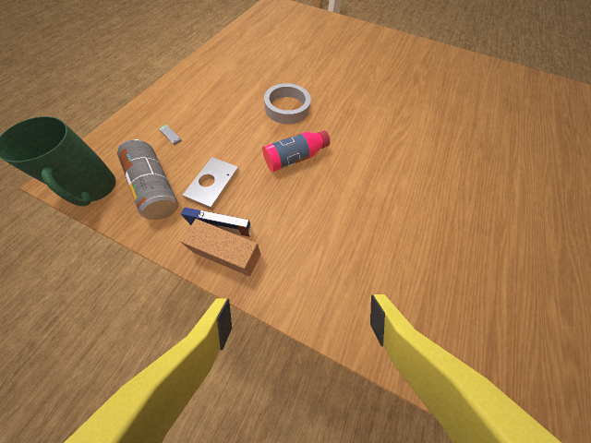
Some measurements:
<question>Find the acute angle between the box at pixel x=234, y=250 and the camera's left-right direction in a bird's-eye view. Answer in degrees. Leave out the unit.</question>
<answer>22</answer>
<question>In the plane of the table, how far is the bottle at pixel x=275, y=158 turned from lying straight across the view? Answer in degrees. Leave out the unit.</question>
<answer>28</answer>
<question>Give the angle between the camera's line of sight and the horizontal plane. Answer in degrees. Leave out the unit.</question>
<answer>64</answer>
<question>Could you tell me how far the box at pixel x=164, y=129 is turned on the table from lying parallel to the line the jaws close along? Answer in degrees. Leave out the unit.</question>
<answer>47</answer>
